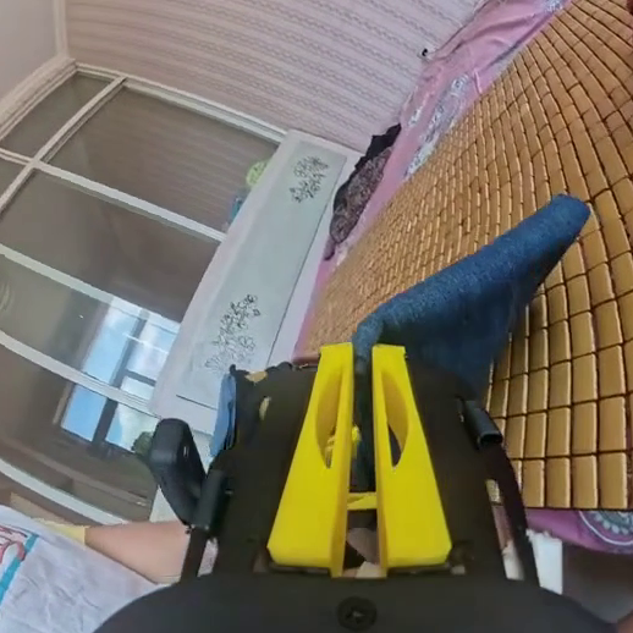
- Need to know if the point at (234, 324) is further from the camera than the point at (234, 142). Answer yes or no.
- no
- Need to know if the point at (318, 220) is further from the camera than the point at (572, 345). Answer yes or no.
- yes
- Need to know if the point at (256, 99) is further from the camera than the point at (165, 289). Answer yes or no.
- yes
- How far off is the point at (77, 153) from whoever took this picture?
- 1.94 metres.
- Could you tell me how far apart the point at (234, 324) and the point at (165, 289) really are?
- Somewhere around 0.51 metres.
- How much distance lies between the point at (256, 99) and the point at (318, 220), point to point?
- About 1.08 metres.
